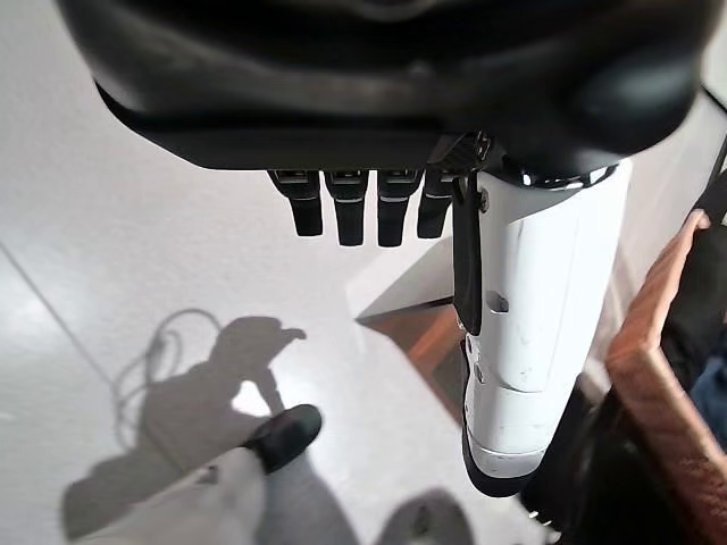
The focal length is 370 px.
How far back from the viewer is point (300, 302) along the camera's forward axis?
0.625m

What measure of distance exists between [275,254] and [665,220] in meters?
1.267

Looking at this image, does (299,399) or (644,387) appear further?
(299,399)

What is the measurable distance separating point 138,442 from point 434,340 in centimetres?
48.0

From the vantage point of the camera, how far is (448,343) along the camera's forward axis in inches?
27.27

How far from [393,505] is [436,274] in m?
0.409

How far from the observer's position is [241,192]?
65.8cm

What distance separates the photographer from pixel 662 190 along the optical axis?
1.264 meters

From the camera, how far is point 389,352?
0.647m

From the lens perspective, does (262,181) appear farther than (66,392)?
Yes

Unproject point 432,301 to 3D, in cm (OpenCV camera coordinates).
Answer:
(6.9, 4.1, 43.9)

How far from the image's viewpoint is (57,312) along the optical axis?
0.505 m

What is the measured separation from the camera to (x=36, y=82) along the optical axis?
60.6 centimetres

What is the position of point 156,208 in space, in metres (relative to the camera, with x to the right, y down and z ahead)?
(-0.354, -0.096, 0.596)

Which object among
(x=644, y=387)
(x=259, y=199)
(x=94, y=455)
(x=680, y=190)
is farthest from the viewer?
(x=680, y=190)

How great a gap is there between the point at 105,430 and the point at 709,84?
93.83 inches

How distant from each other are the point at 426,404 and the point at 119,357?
0.475 m

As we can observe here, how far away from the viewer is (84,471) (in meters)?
0.461

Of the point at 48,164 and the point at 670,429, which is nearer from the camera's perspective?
the point at 670,429

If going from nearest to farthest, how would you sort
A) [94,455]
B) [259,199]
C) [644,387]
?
[644,387]
[94,455]
[259,199]

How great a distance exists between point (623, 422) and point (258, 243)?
562 mm

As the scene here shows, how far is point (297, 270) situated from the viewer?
2.113 ft

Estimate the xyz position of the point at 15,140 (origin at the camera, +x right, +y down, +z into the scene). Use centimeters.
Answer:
(-55.6, -19.7, 56.3)
